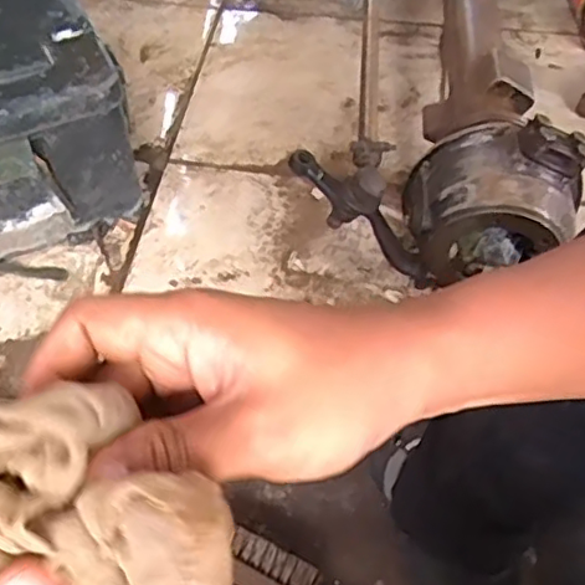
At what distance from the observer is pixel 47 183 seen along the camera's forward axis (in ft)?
2.86

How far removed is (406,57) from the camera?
1.18 m

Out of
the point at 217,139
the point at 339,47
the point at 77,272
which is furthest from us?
the point at 339,47

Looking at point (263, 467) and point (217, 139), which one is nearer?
point (263, 467)

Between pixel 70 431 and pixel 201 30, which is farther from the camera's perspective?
pixel 201 30

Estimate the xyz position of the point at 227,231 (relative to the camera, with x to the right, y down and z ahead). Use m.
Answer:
(-0.089, -0.082, 0.950)

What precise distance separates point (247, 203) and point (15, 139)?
0.32m

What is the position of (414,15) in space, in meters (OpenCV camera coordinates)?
(0.209, -0.479, 1.239)

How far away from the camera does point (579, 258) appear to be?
0.26 meters

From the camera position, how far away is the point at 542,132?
710mm

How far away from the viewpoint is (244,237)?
949 mm

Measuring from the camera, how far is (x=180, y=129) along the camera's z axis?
42.25 inches

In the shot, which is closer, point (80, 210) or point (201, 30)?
point (80, 210)

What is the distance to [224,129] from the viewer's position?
1.07 meters

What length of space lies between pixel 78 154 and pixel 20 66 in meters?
0.12

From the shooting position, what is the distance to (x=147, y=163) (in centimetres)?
102.3

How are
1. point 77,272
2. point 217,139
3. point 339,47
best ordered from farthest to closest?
1. point 339,47
2. point 217,139
3. point 77,272

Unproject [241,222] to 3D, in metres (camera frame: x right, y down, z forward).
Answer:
(-0.071, -0.095, 0.963)

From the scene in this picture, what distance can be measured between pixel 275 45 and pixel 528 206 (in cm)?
61.5

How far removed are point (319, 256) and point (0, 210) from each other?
41.5 centimetres

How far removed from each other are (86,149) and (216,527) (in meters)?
0.76

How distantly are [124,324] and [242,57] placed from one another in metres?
1.00

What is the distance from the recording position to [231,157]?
1.04 metres
